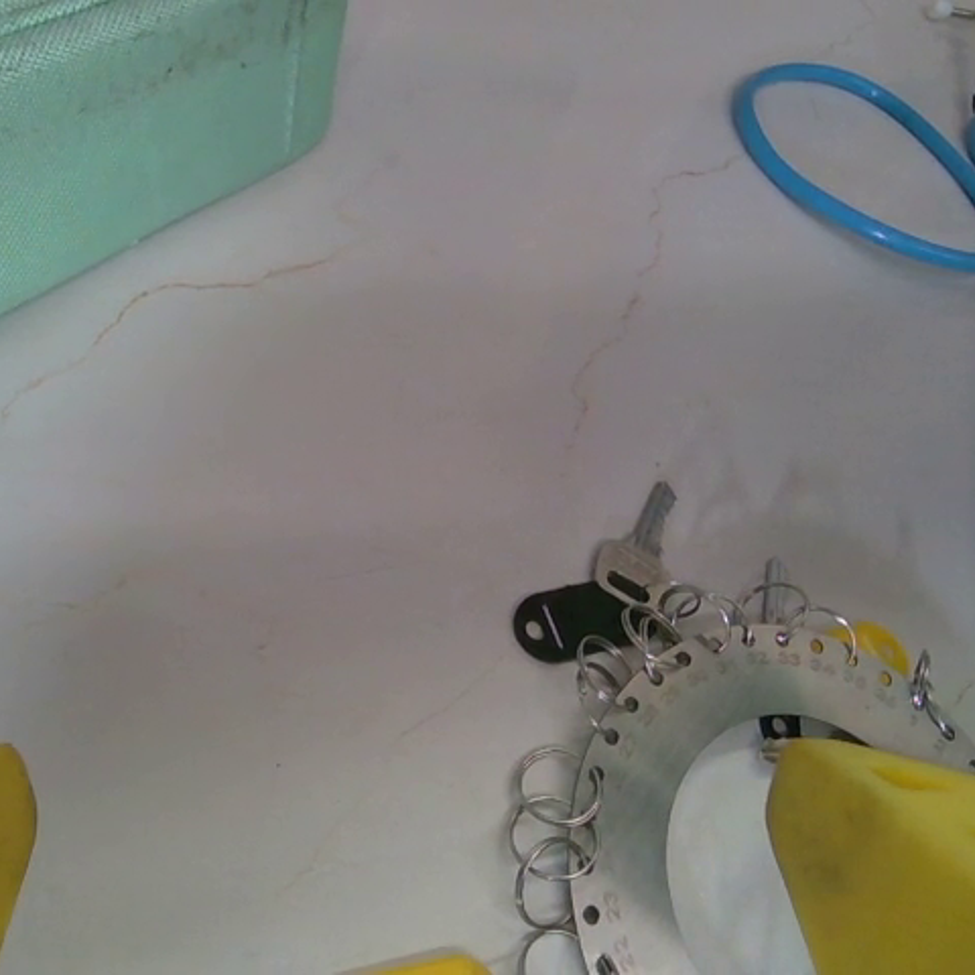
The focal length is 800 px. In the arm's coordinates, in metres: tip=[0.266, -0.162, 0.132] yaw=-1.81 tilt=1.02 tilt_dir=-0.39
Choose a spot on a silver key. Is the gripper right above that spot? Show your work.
Silver key: pixel (626, 569)
Where the gripper would land: (283, 881)
Error right in the picture ≈ 0.103 m
Error up in the picture ≈ 0.091 m
Picture right, in the arm's axes = (cos(yaw), sin(yaw)) = (cos(-1.81), sin(-1.81)) = (-0.237, -0.972)
Picture up, in the arm's axes = (-sin(yaw), cos(yaw)) = (0.972, -0.237)
Move = error right × picture right + error up × picture up = 0.103 × (-0.237, -0.972) + 0.091 × (0.972, -0.237) = (0.064, -0.122) m
Target = tip + move = (0.266, -0.162) + (0.064, -0.122) = (0.330, -0.284) m
Distance to move = √(0.064² + (-0.122)²) = 0.138 m
Lined up (within 0.02 m)? 0.138 ≥ 0.02, so no
